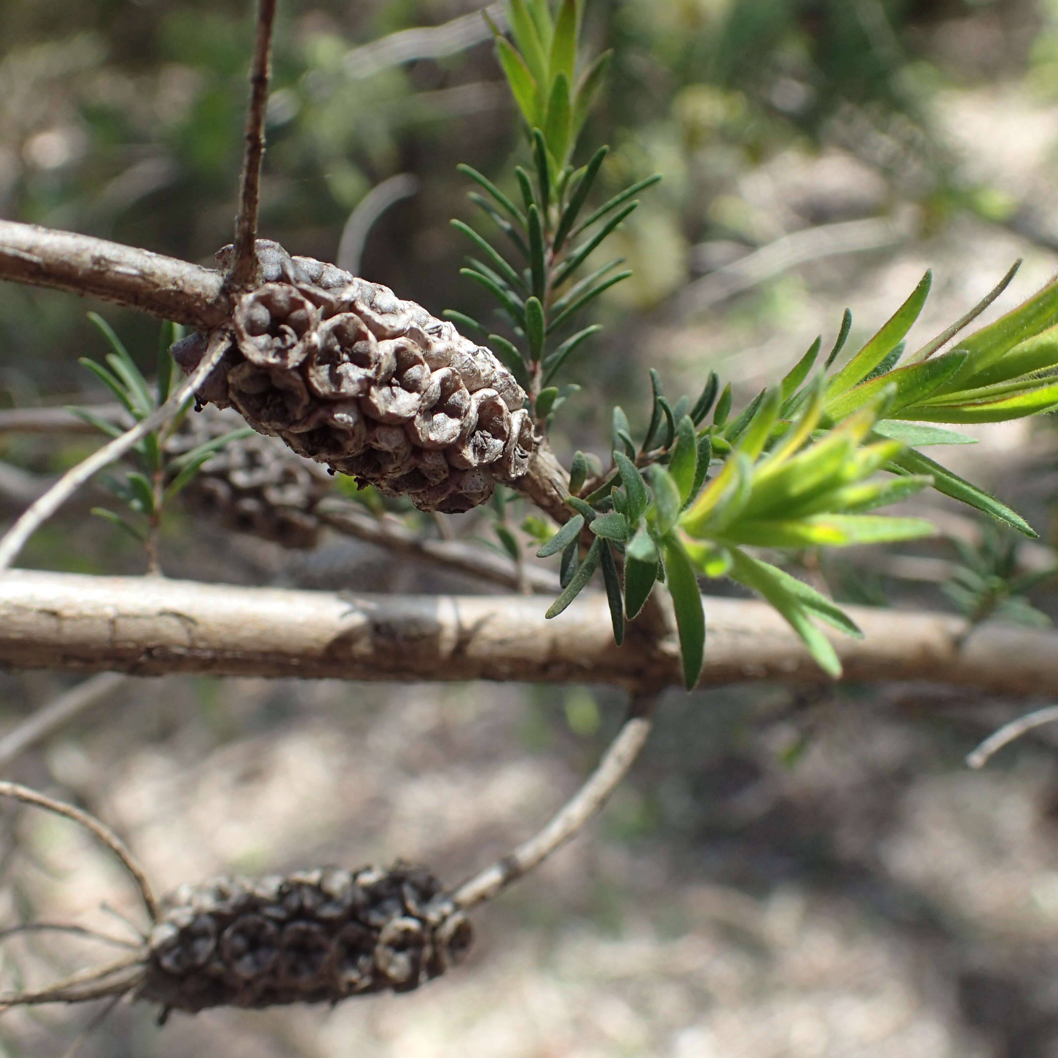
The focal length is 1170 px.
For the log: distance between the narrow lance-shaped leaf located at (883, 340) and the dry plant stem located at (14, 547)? The dry plant stem located at (14, 547) lies at a distance from the narrow lance-shaped leaf located at (883, 340) of about 7.2 centimetres.
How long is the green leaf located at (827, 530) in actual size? The overall length of the green leaf located at (827, 530) works out to 1.6 centimetres.
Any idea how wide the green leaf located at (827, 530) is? The breadth of the green leaf located at (827, 530) is about 0.2 centimetres.
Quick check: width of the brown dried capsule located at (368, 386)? The span of the brown dried capsule located at (368, 386) from edge to edge is 1.6 centimetres.
